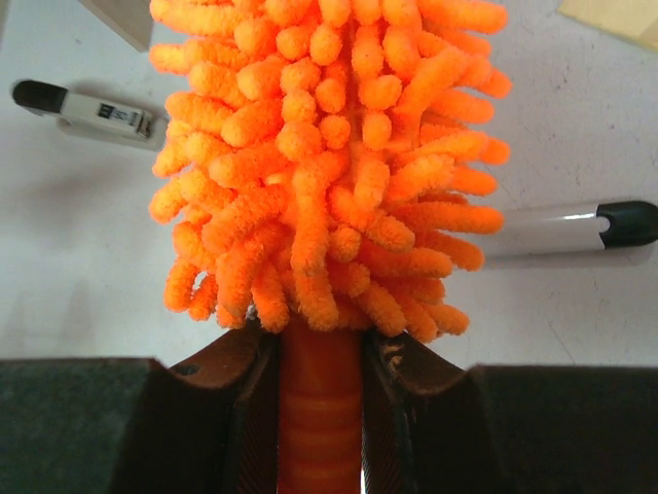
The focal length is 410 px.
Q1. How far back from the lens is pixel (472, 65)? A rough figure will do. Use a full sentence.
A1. The camera sees pixel (472, 65) at a depth of 10 centimeters.

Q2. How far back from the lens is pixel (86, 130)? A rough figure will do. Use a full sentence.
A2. The camera sees pixel (86, 130) at a depth of 42 centimeters.

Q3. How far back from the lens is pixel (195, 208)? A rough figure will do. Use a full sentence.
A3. The camera sees pixel (195, 208) at a depth of 10 centimeters.

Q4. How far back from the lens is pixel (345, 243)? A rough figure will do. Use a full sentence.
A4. The camera sees pixel (345, 243) at a depth of 9 centimeters.

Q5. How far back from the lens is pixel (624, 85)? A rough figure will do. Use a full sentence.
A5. The camera sees pixel (624, 85) at a depth of 27 centimeters.

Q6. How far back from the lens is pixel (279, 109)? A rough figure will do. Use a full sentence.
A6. The camera sees pixel (279, 109) at a depth of 9 centimeters.

